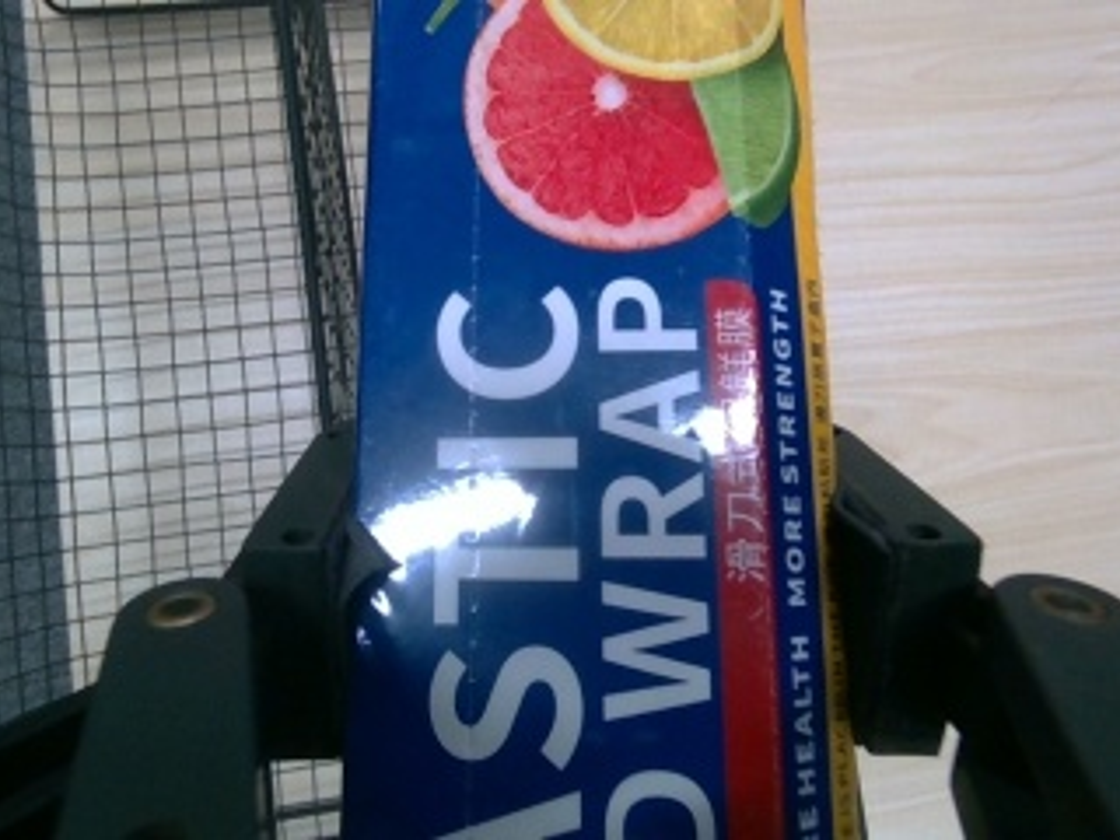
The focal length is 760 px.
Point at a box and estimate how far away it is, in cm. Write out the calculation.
Location: (593, 694)
Edge pixels: (362, 420), (827, 420)
Apparent size = 827 − 362 = 465 px
Physical size ≈ 5.0 cm
Distance from the camera = focal length × physical size ÷ apparent size = 760 × 5.0 ÷ 465 = 8.2 cm
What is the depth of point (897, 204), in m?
0.37
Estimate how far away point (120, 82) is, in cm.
33.6
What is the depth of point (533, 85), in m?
0.09
